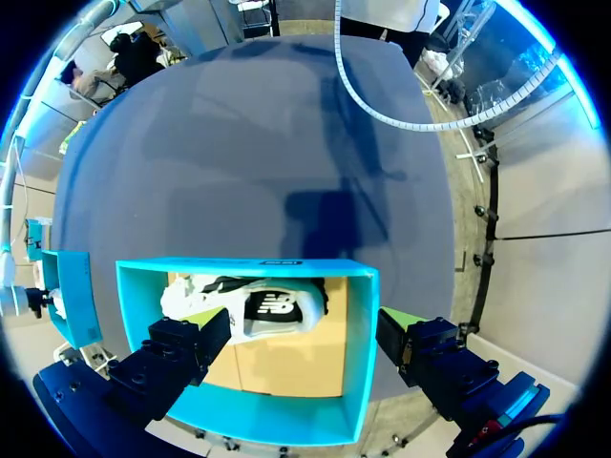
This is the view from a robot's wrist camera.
From the camera, how far is the surface at (465, 142) in centimetres? Leave out the unit. 113.0
From the camera, how far is the surface at (316, 70) in centimetres? Leave out the unit. 36.9
From the camera, how far is the surface at (301, 321) in centimetres? Leave out the unit. 27.3
From the camera, how far is the surface at (283, 247) in centimetres? Leave out the unit. 34.4
From the camera, how far is the surface at (456, 186) in centimetres? Leave out the unit. 111.3
From the camera, how far is the surface at (230, 303) in centimetres? Leave out the unit. 22.7
If I'm looking through this camera, how far away is the surface at (213, 301) in centimetres? Leave out the unit. 24.3
